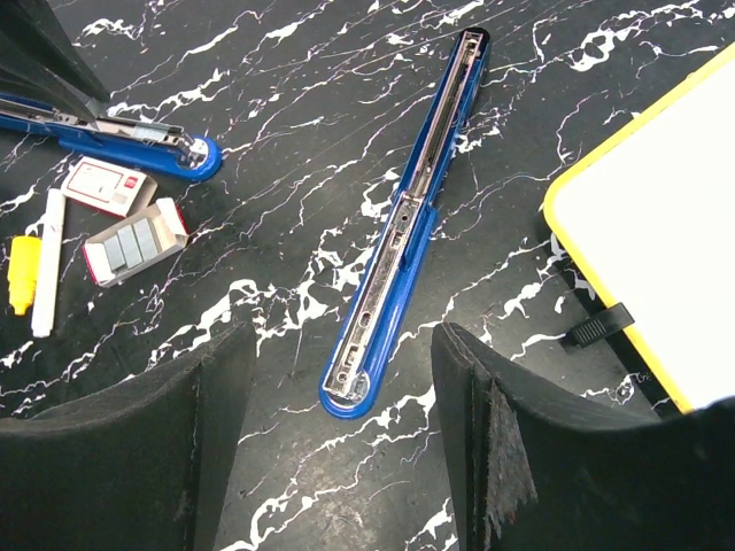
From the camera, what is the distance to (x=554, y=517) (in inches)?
2.60

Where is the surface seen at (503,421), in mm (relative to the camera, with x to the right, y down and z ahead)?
(24, 26, 81)

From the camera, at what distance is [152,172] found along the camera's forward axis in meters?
0.37

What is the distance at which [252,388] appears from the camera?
303 mm

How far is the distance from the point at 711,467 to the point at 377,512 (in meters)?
0.26

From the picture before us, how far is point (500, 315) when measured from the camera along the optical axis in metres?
0.29

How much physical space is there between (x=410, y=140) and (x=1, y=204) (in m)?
0.35

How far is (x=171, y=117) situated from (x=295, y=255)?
0.18 meters

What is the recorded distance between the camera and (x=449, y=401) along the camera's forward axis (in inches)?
4.93

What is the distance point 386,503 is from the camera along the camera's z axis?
270 mm

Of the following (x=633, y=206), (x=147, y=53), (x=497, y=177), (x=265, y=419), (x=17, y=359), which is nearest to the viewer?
(x=633, y=206)

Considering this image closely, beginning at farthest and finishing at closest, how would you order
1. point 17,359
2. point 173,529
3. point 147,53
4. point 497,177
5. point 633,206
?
1. point 147,53
2. point 17,359
3. point 497,177
4. point 633,206
5. point 173,529

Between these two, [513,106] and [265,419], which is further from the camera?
[513,106]

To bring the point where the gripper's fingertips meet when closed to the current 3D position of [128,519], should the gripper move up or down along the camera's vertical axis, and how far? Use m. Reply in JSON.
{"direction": "down", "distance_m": 0.020}

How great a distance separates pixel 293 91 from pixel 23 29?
17.6 centimetres

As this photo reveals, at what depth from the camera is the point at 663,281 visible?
0.24 m

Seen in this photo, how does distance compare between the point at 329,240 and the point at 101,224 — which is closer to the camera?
the point at 329,240

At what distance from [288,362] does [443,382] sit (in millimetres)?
188

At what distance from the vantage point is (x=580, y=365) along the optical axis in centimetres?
27.4

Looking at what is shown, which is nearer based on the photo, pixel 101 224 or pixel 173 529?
pixel 173 529

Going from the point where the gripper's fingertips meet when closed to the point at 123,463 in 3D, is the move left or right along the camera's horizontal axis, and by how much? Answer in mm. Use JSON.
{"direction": "left", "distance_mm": 28}

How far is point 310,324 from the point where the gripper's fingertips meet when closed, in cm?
16.4

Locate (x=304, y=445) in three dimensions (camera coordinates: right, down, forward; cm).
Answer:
(-4.0, 10.6, 28.7)

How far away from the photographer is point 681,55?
0.32m

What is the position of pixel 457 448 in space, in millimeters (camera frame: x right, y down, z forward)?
(23, 44, 117)

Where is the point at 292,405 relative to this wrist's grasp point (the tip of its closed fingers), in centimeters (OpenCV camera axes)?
(-4.2, 6.6, 14.6)

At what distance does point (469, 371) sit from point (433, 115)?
0.808 feet
